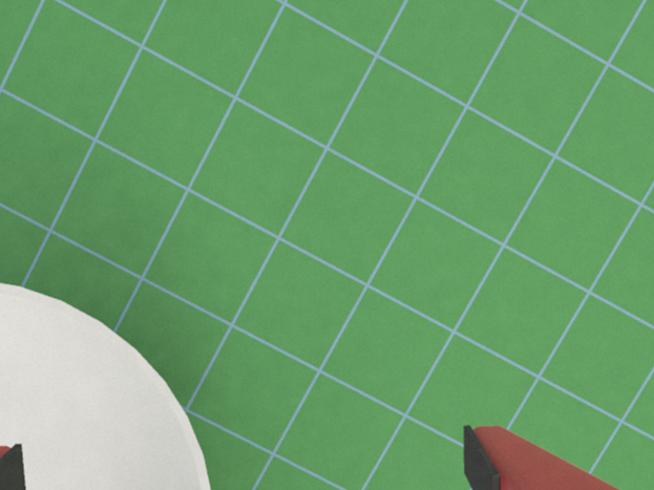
**Question:** Please report the distance between the lens and the bowl at x=29, y=393. Tell me briefly.
**Answer:** Maybe 24.5 centimeters.

**Question:** Give me the depth of the surface at x=92, y=0. Answer in a sentence.
**Answer:** The surface at x=92, y=0 sits about 23.3 centimeters away.

**Question:** Can you tell how far the surface at x=268, y=206 is from the camera? Tell me briefly.
**Answer:** 24.2 centimeters or so.

**Question:** Check whether the distance from the camera to the surface at x=574, y=396 exceeds 30 centimeters.
**Answer:** nope

